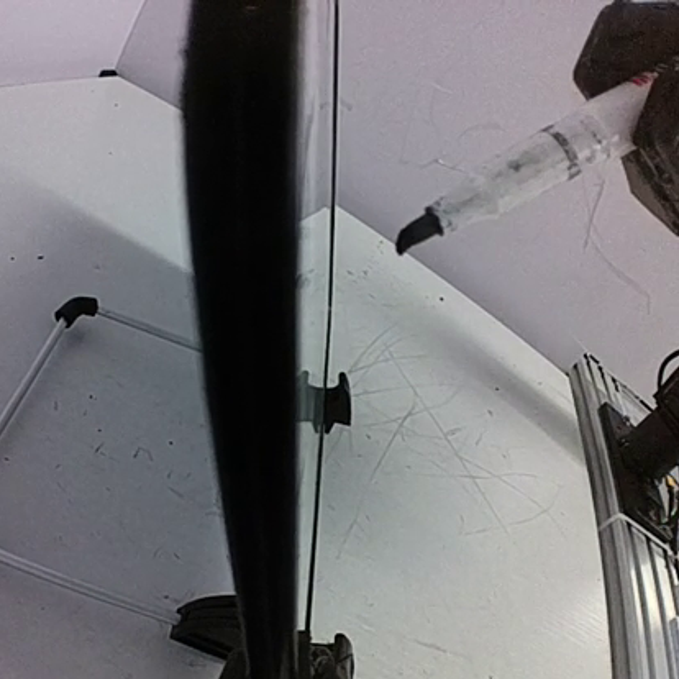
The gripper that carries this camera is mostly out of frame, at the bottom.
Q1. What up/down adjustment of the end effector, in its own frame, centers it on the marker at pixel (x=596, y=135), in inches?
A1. up: 3.6

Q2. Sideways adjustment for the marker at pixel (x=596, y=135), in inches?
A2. right: 1.7

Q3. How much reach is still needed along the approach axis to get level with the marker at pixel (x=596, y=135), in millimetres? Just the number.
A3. 12

